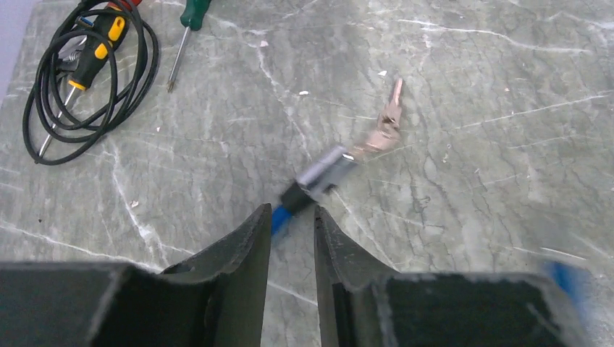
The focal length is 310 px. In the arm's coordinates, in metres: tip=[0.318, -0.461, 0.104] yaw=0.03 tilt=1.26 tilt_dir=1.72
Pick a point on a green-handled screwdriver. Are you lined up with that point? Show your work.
Green-handled screwdriver: pixel (192, 18)
Spot straight below the gripper: (337, 238)
Offset right in the picture ≈ -0.144 m
Offset up in the picture ≈ 0.231 m
Picture right, in the arm's axes = (cos(yaw), sin(yaw)) = (cos(0.03), sin(0.03)) = (1.000, 0.030)
Picture up, in the arm's axes = (-sin(yaw), cos(yaw)) = (-0.030, 1.000)
Move = offset right * picture right + offset up * picture up = -0.144 * (1.000, 0.030) + 0.231 * (-0.030, 1.000) = (-0.151, 0.227) m
New position = tip + move = (0.318, -0.461) + (-0.151, 0.227) = (0.167, -0.234) m
Distance to move = sqrt((-0.151)^2 + 0.227^2) = 0.273 m
Lined up (within 0.02 m)? 0.273 >= 0.02, so no
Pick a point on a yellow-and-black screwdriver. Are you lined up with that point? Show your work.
Yellow-and-black screwdriver: pixel (109, 25)
Spot straight below the gripper: (337, 238)
Offset right in the picture ≈ -0.252 m
Offset up in the picture ≈ 0.245 m
Picture right, in the arm's axes = (cos(yaw), sin(yaw)) = (cos(0.03), sin(0.03)) = (1.000, 0.030)
Picture up, in the arm's axes = (-sin(yaw), cos(yaw)) = (-0.030, 1.000)
Move = offset right * picture right + offset up * picture up = -0.252 * (1.000, 0.030) + 0.245 * (-0.030, 1.000) = (-0.259, 0.237) m
New position = tip + move = (0.318, -0.461) + (-0.259, 0.237) = (0.059, -0.224) m
Distance to move = sqrt((-0.259)^2 + 0.237^2) = 0.351 m
Lined up (within 0.02 m)? 0.351 >= 0.02, so no
